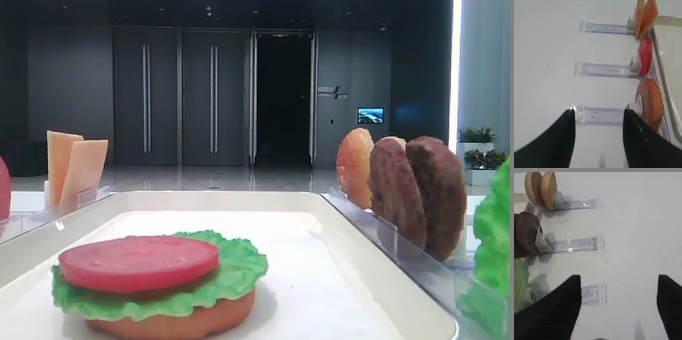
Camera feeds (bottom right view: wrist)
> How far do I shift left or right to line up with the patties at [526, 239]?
left by 173 mm
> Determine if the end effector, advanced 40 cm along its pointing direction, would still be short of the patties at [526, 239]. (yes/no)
no
